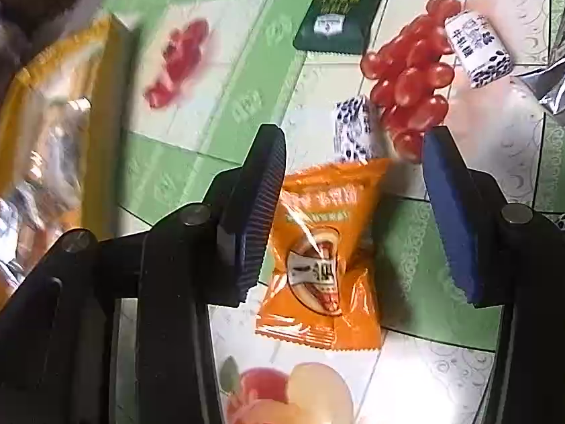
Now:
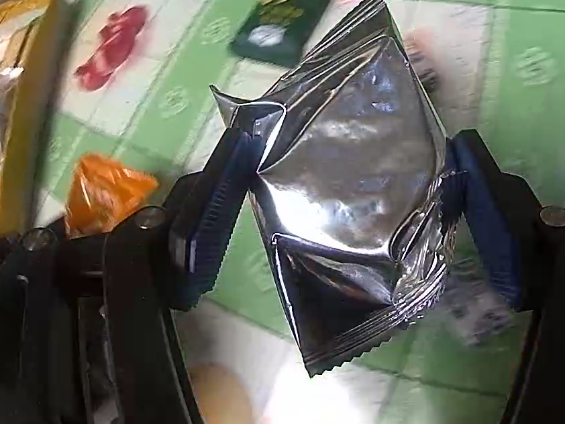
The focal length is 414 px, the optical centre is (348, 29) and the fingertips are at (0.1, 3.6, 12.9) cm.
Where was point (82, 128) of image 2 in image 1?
[158, 146]
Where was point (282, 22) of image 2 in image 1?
[341, 9]
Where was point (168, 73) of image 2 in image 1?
[236, 79]
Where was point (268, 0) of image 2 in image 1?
out of view
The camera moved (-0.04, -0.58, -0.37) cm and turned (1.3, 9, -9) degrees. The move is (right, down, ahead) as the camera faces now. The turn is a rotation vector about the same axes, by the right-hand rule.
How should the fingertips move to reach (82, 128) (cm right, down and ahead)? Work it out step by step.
In image 1: (158, 146)
Lens distortion: too large to triangulate
Depth by eye ≈ 24.8 cm
Right of the camera ≈ -19.2 cm
Down from the camera ≈ 7.1 cm
From the fingertips = (right, down, depth) - fingertips = (-19.2, 7.1, 24.8) - (0.1, 3.6, 12.9) = (-19.3, 3.5, 11.9) cm
Between the fingers? no
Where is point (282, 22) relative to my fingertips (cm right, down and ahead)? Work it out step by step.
In image 1: (341, 9)
Lens distortion: small
Without the rotation = (341, 9) rotated by (-1.3, -9, 9) degrees = (278, 12)
Parallax in y = 12 - 22 = -10 px
Pixels from centre = 12 - 29 = -17 px
Depth = (focal length * move down - pixels from centre * move ahead) / parallax = (414 * (-0.58) - (-17) * (-0.37)) / (-10) = (-240.12 - 6.29) / (-10) = -246.41 / (-10) = 24.6 cm
Right of the camera = (x - centre x) * depth / focal length = (282 - 348) * 24.6 / 414 = -3.9 cm
Down from the camera = (y - centre y) * depth / focal length = (22 - 29) * 24.6 / 414 = -0.4 cm
From the fingertips = (right, down, depth) - fingertips = (-3.9, -0.4, 24.6) - (0.1, 3.6, 12.9) = (-4.0, -4.0, 11.7) cm
Between the fingers? no
